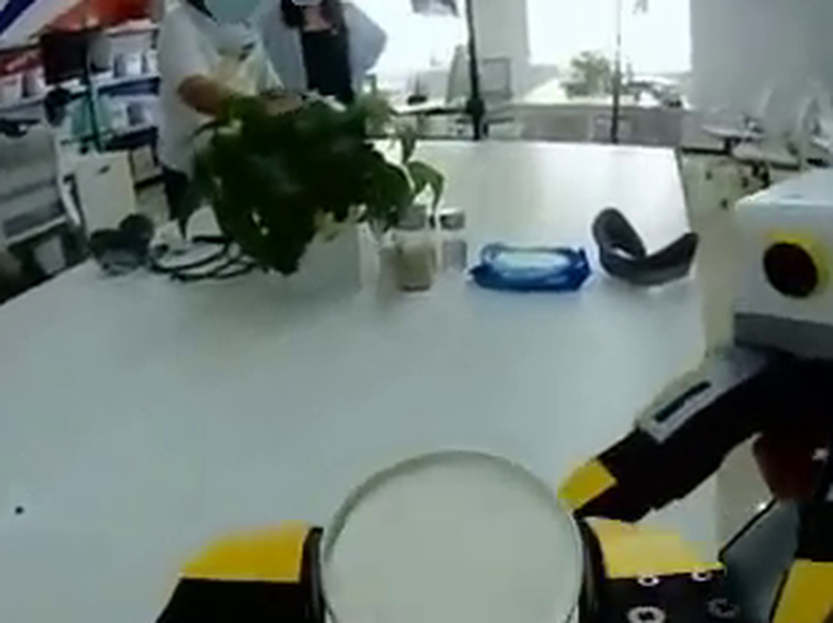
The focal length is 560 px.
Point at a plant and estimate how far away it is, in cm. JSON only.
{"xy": [285, 178], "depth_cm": 72.2}
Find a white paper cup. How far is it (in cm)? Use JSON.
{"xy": [449, 563], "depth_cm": 9.5}
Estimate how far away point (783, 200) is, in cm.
17.4
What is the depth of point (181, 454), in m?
0.50
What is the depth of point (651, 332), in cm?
68.8
